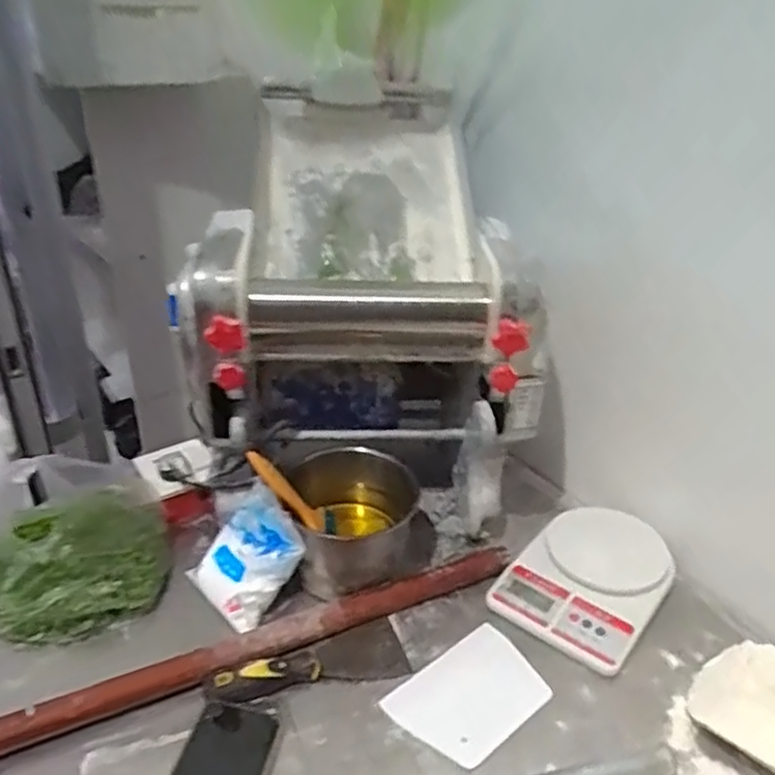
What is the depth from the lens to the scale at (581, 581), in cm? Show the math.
Edge pixels: (630, 514), (549, 644)
True span parallel to the image plane ≈ 17.4 cm
Apparent span = √((630 - 549)² + (644 - 514)²) = 153 px
Focal length ≈ 700 px
Depth = focal length × true span / apparent span = 700 × 17.4 / 153 = 79.6 cm
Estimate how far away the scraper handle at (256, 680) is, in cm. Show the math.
Edge pixels: (206, 695), (319, 661)
True span parallel to the image plane ≈ 11.5 cm
Apparent span = √((319 - 206)² + (695 - 661)²) = 118 px
Depth = focal length × true span / apparent span = 700 × 11.5 / 118 = 68.2 cm
